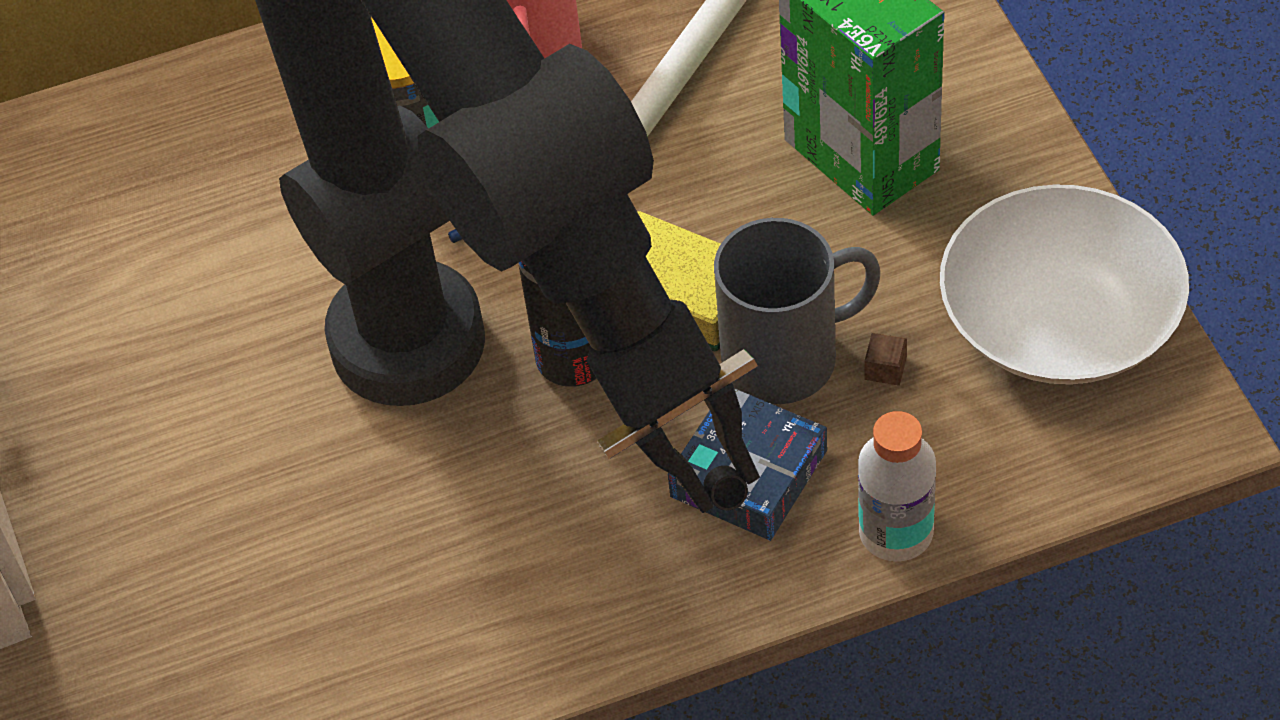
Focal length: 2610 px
**How far does the camera sit from the bottle located at (896,489)? I need it in feet.**
5.4 feet

**Work out which of the box located at (774,455) and point (825,658) is closer to the camera.**
the box located at (774,455)

**Seen from the camera, which is farther off, the block located at (885,359) or point (1141,190)?**
point (1141,190)

**Camera-to-bowl located at (1064,283) range? I need it in feet.**
6.0 feet

